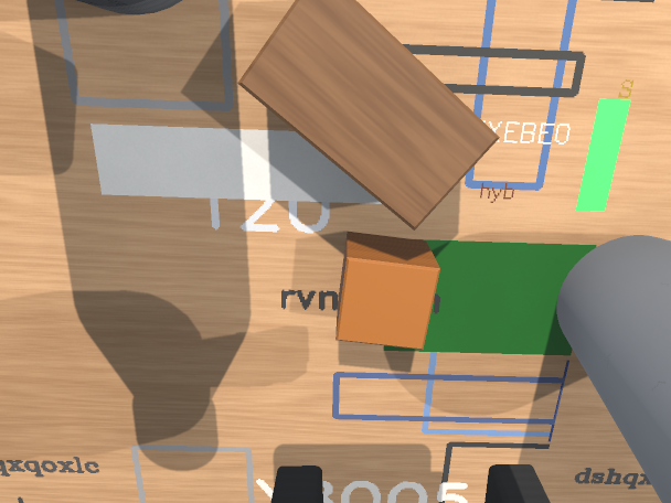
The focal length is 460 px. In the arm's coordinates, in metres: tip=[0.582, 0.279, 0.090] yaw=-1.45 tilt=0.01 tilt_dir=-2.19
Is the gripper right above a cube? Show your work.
Cube: at (385, 290)
Going straight down, the gripper lands at: (379, 315)
Offset right in the image ≈ 0.000 m
Offset up in the image ≈ 0.023 m
Image right, in the arm's axes = (cos(yaw), sin(yaw)) = (cos(-1.45), sin(-1.45)) = (0.121, -0.993)
Image up, in the arm's axes = (-sin(yaw), cos(yaw)) = (0.993, 0.121)
Move = offset right × image right + offset up × image up = 0.000 × (0.121, -0.993) + 0.023 × (0.993, 0.121) = (0.023, 0.003) m
Goal = tip + move = (0.582, 0.279) + (0.023, 0.003) = (0.605, 0.282) m
Distance to move = √(0.023² + 0.003²) = 0.023 m
Lined up (within 0.02 m)? 0.023 ≥ 0.02, so no
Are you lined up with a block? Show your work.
Block: at (368, 105)
Going straight down, the gripper lands at: (379, 315)
Offset right in the image ≈ -0.006 m
Offset up in the image ≈ 0.077 m
Image right, in the arm's axes = (cos(yaw), sin(yaw)) = (cos(-1.45), sin(-1.45)) = (0.121, -0.993)
Image up, in the arm's axes = (-sin(yaw), cos(yaw)) = (0.993, 0.121)
Move = offset right × image right + offset up × image up = -0.006 × (0.121, -0.993) + 0.077 × (0.993, 0.121) = (0.076, 0.015) m
Goal = tip + move = (0.582, 0.279) + (0.076, 0.015) = (0.658, 0.294) m
Distance to move = √(0.076² + 0.015²) = 0.077 m
Lined up (within 0.02 m)? 0.077 ≥ 0.02, so no
